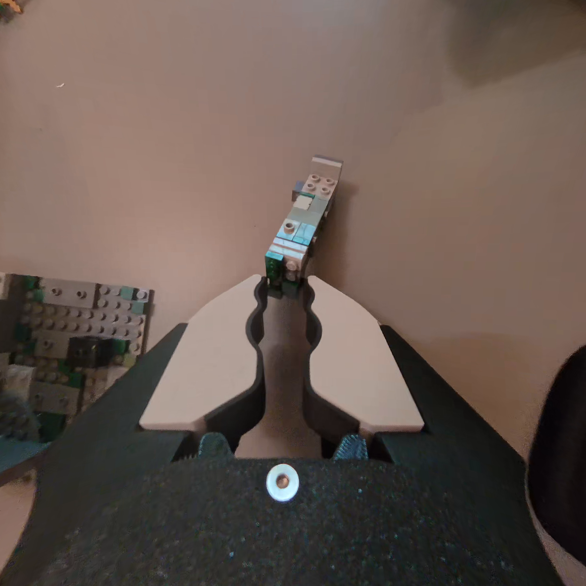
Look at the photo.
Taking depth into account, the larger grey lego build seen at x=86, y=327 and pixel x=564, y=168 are 11.8 in apart.
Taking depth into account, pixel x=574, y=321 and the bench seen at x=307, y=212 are 6.4 in apart.
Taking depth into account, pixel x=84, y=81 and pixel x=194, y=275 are 6.1 in apart.
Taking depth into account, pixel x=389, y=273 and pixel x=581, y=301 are 4.2 in apart.
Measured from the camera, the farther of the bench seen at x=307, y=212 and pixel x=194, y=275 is pixel x=194, y=275.
